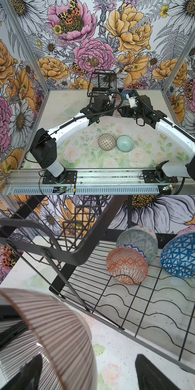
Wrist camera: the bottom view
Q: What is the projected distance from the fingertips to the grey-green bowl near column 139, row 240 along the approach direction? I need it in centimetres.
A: 31.5 cm
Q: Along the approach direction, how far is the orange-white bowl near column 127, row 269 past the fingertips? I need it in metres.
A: 0.286 m
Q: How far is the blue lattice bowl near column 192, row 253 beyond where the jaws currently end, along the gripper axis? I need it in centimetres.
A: 24.2 cm
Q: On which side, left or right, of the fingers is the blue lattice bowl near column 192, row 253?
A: right
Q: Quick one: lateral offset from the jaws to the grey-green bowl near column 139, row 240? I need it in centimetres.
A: right: 16.0 cm
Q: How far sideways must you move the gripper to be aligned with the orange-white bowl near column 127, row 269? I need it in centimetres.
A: right: 12.4 cm
